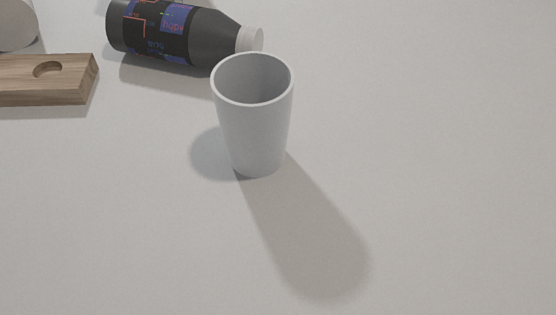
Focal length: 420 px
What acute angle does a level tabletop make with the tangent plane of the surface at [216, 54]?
85 deg
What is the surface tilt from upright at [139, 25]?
38 deg
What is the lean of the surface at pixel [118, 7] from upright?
67 deg
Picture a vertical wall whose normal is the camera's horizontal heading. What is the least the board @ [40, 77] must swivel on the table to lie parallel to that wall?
2 deg
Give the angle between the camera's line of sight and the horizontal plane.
51 deg
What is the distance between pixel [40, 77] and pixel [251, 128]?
8 in
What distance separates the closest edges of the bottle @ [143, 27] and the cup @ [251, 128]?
2 in
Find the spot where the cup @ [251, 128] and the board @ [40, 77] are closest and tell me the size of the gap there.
5 in
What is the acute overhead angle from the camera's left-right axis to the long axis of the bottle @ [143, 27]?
16 deg
